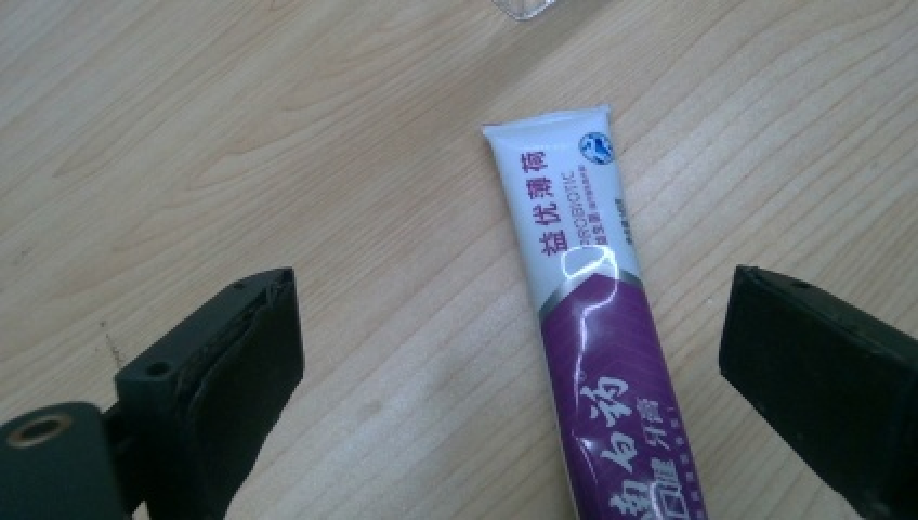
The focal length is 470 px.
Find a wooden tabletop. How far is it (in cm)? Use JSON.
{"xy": [269, 139], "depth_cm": 19.9}
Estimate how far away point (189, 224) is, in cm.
19.5
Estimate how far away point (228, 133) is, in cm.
20.4
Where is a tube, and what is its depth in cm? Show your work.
Location: (589, 315)
Opposite edges: (541, 336), (649, 310)
Size in the image = sqrt((649 - 541)**2 + (336 - 310)**2) = 111 px
Actual size ~ 3.2 cm
Distance = focal length * actual size / size in the image = 470 * 3.2 / 111 = 13.5 cm
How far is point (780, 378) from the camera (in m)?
0.081
